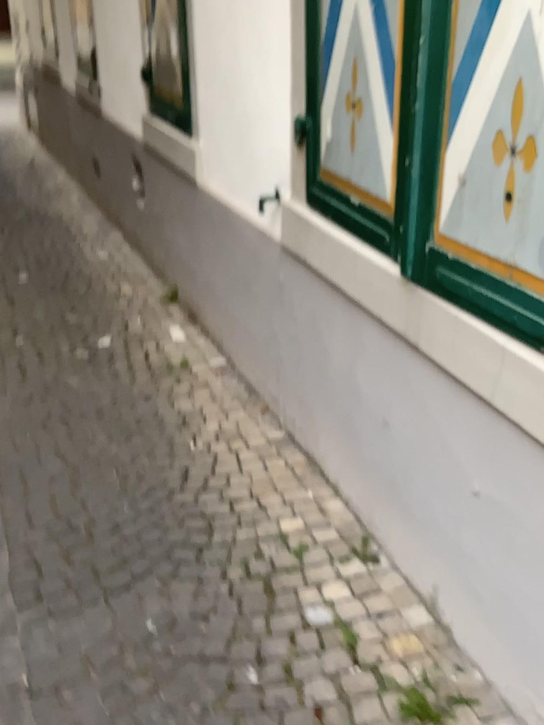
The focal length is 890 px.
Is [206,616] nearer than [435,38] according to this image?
No

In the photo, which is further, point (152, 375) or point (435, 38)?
point (152, 375)

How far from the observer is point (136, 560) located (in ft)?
8.45

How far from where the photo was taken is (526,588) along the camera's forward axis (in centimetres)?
180

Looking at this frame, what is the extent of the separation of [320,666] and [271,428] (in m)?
1.29

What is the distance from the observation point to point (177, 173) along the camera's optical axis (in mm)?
4419

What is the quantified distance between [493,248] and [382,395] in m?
0.70

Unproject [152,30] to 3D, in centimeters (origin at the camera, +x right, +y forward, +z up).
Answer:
(-59, 446, 165)

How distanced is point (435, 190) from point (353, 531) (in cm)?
110

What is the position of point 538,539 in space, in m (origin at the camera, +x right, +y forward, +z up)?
(0.53, 1.74, -0.35)

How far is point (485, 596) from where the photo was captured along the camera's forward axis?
6.48 ft

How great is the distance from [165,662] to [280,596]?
0.37m

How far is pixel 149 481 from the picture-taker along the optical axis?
2.99 metres

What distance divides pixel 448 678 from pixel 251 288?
1.84 m

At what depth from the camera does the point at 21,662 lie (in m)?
2.19

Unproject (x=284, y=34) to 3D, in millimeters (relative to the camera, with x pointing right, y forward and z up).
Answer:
(38, 2789, 1020)

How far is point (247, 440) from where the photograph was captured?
3217mm

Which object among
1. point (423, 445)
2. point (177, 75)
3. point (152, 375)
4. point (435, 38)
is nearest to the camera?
point (435, 38)

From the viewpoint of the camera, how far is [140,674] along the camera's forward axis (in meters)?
2.13

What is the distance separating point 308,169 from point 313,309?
17.3 inches

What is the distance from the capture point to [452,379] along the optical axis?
200cm

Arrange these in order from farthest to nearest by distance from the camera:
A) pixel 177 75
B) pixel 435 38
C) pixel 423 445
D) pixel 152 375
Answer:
1. pixel 177 75
2. pixel 152 375
3. pixel 423 445
4. pixel 435 38
